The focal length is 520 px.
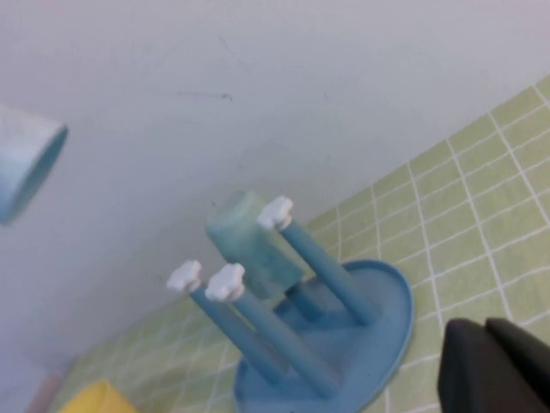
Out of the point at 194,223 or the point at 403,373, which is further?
the point at 194,223

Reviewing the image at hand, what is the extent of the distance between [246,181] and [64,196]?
0.234 m

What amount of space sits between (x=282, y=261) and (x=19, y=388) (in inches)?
26.48

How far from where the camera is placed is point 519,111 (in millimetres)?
538

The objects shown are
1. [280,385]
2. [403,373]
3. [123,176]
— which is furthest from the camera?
[123,176]

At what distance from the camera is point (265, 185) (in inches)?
25.42

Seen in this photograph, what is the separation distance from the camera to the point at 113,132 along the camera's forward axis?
2.011 ft

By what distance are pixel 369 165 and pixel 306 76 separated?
0.440ft

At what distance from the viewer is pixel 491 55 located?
21.44 inches

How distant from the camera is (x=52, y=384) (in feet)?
2.783

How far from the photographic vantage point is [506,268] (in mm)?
404

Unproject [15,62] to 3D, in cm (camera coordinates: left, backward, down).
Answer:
(27.8, -56.5, -16.7)

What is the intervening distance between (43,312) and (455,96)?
64.8 cm

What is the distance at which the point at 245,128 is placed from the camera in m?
0.603

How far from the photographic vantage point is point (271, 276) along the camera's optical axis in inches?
18.19

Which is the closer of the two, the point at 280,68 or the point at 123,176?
the point at 280,68

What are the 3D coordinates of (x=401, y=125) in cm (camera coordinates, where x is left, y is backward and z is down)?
(-14.5, -59.2, -10.5)

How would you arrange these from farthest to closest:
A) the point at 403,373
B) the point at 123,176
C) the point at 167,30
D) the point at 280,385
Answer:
the point at 123,176
the point at 167,30
the point at 280,385
the point at 403,373

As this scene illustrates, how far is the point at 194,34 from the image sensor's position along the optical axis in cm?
54.3

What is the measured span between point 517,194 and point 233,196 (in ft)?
0.824

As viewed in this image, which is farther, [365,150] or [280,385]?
[365,150]

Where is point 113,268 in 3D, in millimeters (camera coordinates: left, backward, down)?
(225, -739, 72)

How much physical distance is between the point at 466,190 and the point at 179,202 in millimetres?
348
